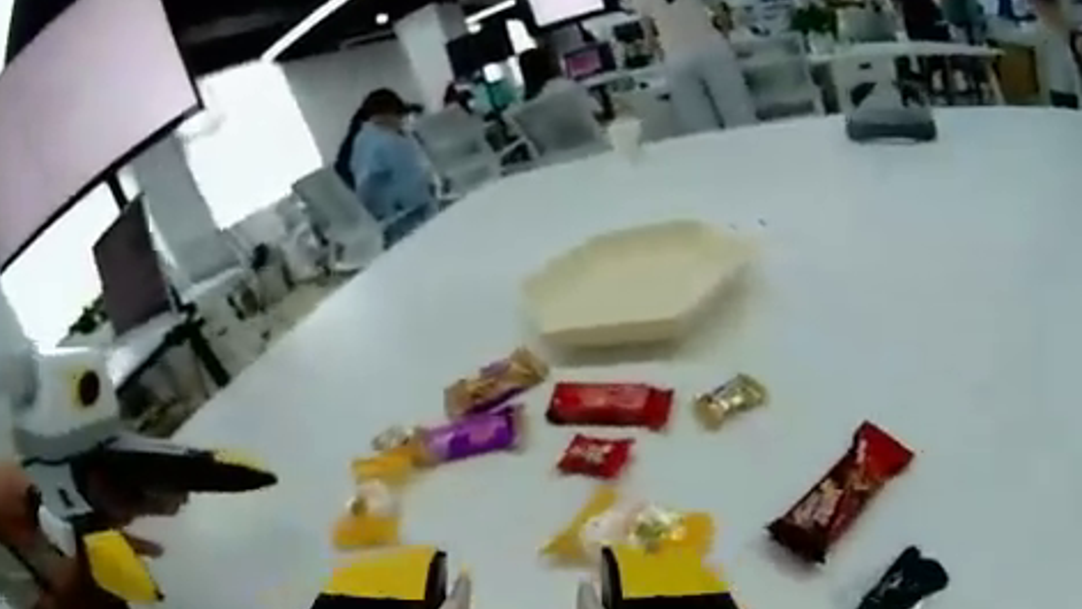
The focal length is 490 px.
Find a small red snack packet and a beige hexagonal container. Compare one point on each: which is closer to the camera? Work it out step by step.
Small red snack packet: pixel (580, 403), depth ≈ 31.9 cm
Beige hexagonal container: pixel (637, 283), depth ≈ 45.6 cm
Depths: 31.9 < 45.6
Answer: small red snack packet
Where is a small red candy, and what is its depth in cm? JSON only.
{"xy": [591, 456], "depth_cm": 27.3}
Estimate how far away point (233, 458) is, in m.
0.289
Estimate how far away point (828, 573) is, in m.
0.163
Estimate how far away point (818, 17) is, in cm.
213.4
